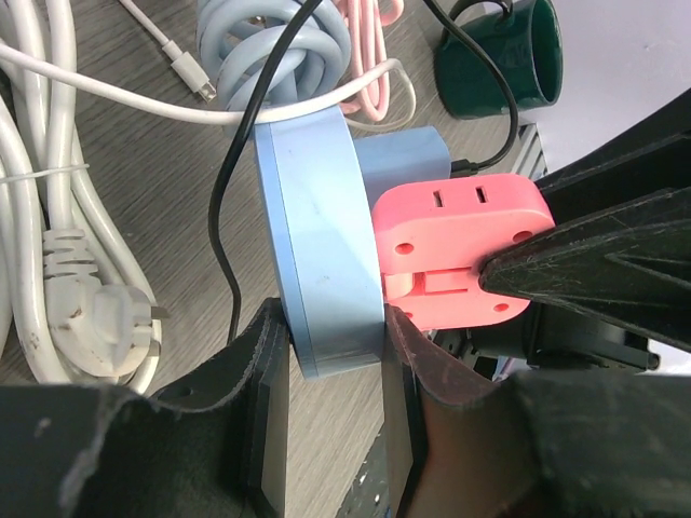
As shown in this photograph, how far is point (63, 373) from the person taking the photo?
14.4 centimetres

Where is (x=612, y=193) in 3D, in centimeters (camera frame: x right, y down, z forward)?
(8.5, -2.2, 13.5)

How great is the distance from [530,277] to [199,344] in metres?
0.16

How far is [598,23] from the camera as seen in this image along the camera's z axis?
0.46 meters

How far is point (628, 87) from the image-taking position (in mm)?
490

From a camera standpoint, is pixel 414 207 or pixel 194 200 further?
pixel 194 200

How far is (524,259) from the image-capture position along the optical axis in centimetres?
12.7

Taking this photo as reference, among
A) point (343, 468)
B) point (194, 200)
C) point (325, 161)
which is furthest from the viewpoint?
point (343, 468)

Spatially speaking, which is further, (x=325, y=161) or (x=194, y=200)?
(x=194, y=200)

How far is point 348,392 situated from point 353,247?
212mm

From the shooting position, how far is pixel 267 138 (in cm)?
11.9

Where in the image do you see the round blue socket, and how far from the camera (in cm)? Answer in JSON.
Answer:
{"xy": [319, 248], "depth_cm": 11.3}

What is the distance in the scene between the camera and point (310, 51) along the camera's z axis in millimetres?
139

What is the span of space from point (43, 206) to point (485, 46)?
337mm

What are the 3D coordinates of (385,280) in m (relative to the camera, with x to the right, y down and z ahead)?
(0.013, 0.006, 0.144)

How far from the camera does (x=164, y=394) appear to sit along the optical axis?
71mm

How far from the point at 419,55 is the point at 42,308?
0.34 m

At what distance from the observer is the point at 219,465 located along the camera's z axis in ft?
0.19
